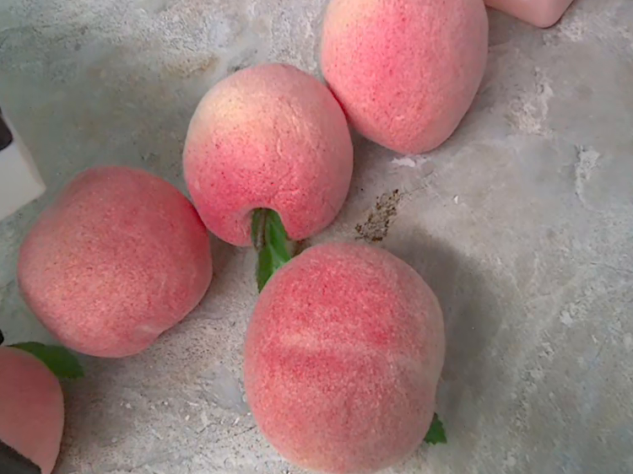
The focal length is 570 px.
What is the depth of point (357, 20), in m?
0.232
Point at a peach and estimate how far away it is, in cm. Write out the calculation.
Pixel: (345, 331)
Opposite edges: (246, 339), (438, 375)
Apparent size = sqrt((438 - 246)^2 + (375 - 339)^2) = 195 px
Actual size ≈ 6.7 cm
Distance from the camera = focal length * actual size / apparent size = 570 * 6.7 / 195 = 19.6 cm
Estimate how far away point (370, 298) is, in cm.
18.6
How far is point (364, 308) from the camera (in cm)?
18.4
